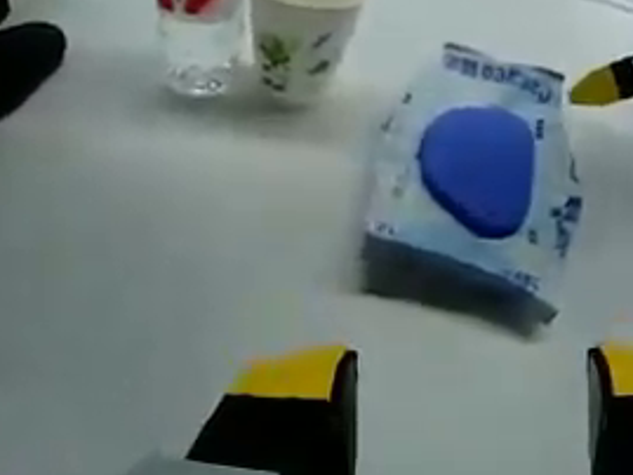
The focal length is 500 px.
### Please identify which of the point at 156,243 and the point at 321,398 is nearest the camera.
the point at 321,398

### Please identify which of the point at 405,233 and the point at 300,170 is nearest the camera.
the point at 405,233

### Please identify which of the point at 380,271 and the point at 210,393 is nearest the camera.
the point at 210,393

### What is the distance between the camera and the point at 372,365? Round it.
22cm

